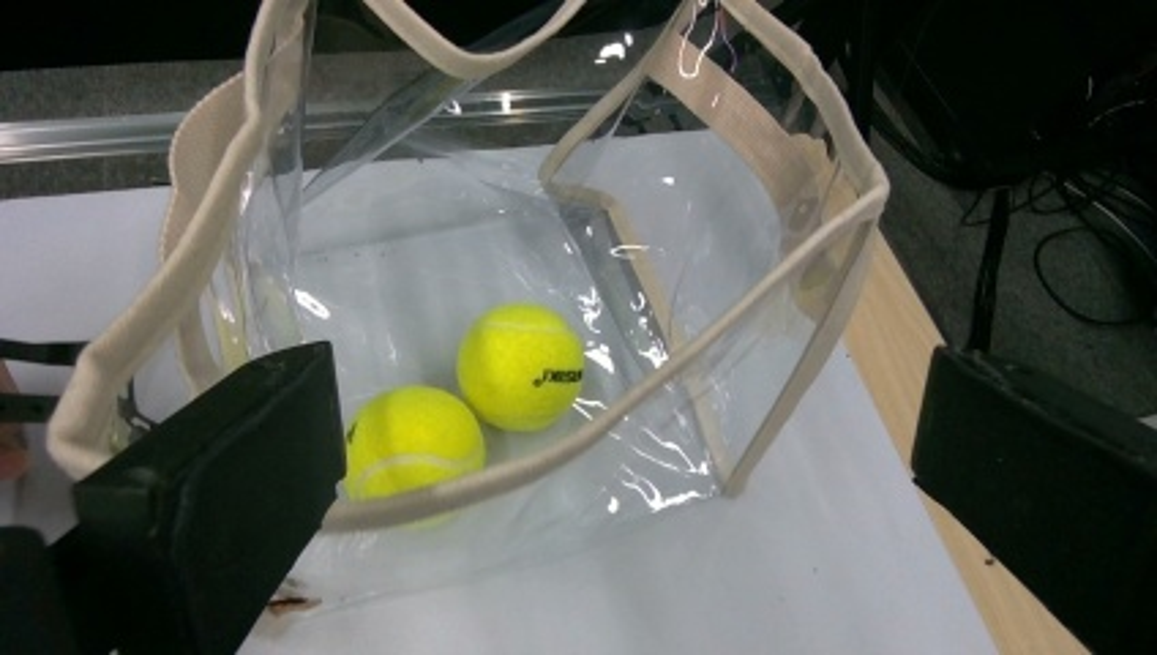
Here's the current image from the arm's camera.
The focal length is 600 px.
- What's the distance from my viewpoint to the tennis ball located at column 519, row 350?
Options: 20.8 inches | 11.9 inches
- 11.9 inches
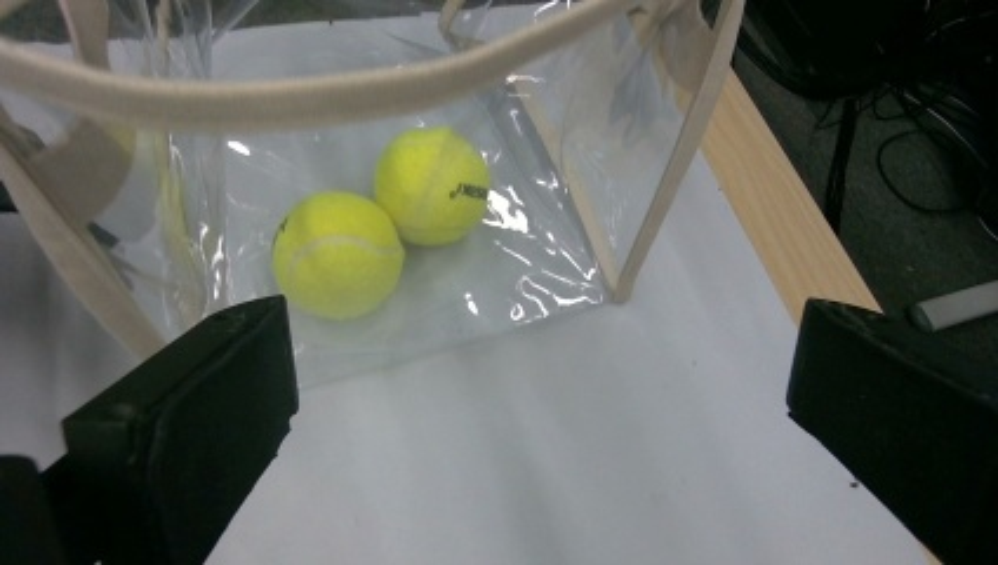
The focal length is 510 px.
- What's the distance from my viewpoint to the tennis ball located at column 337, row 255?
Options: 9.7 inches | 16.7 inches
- 9.7 inches
